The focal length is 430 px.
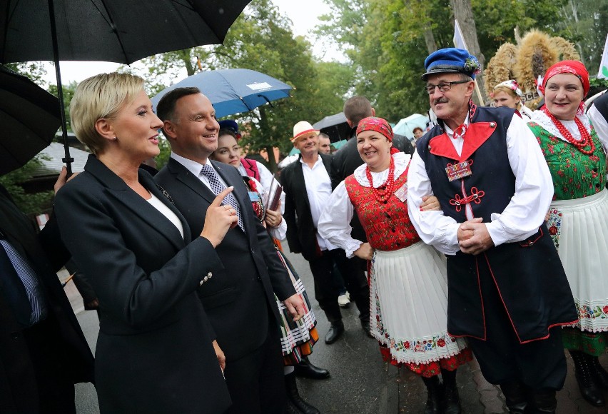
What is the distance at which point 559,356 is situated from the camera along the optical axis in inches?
95.0

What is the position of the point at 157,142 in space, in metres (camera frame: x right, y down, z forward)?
(-0.64, -0.28, 1.89)

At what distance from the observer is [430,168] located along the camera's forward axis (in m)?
2.60

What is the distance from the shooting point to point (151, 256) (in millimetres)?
1734

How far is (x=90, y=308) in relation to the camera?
3031mm

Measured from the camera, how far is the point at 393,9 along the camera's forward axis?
1573 cm

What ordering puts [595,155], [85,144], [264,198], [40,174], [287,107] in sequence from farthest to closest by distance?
[287,107] > [40,174] > [264,198] > [595,155] > [85,144]

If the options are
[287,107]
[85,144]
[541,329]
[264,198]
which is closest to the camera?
[85,144]

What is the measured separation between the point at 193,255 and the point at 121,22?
5.20 ft

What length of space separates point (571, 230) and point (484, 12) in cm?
1761

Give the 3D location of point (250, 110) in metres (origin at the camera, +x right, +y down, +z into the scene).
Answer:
(-0.56, -1.01, 4.48)

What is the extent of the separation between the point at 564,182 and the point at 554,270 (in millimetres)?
684

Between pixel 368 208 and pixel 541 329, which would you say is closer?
pixel 541 329

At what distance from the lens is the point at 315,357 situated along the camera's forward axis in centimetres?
448

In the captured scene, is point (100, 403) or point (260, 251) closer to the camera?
point (100, 403)

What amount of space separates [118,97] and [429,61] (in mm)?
1775

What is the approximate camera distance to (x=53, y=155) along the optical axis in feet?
63.6

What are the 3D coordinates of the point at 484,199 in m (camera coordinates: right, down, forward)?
(1.01, -0.04, 2.41)

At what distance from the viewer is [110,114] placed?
1757mm

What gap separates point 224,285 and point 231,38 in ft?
68.9

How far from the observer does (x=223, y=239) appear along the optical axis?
2234 millimetres

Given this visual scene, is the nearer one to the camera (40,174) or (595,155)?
(595,155)

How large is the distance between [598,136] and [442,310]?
167cm
